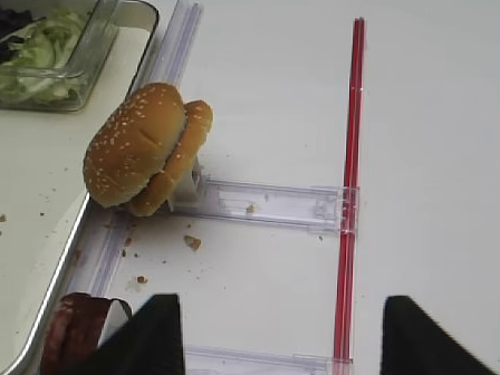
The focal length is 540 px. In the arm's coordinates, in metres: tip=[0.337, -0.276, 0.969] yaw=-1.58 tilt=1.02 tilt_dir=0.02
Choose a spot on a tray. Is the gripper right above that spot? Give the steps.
Tray: pixel (6, 166)
Where the gripper would land: below the image
Offset right in the image ≈ -0.224 m
Offset up in the image ≈ 0.223 m
Image right, in the arm's axes = (cos(yaw), sin(yaw)) = (cos(-1.58), sin(-1.58)) = (-0.009, -1.000)
Image up, in the arm's axes = (-sin(yaw), cos(yaw)) = (1.000, -0.009)
Move = offset right × image right + offset up × image up = -0.224 × (-0.009, -1.000) + 0.223 × (1.000, -0.009) = (0.225, 0.222) m
Target = tip + move = (0.337, -0.276) + (0.225, 0.222) = (0.562, -0.054) m
Distance to move = √(0.225² + 0.222²) = 0.316 m
Lined up (within 0.02 m)? 0.316 ≥ 0.02, so no
